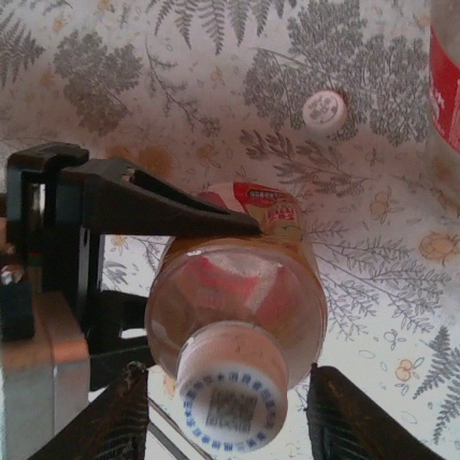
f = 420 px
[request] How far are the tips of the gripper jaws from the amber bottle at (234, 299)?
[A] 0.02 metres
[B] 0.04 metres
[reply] B
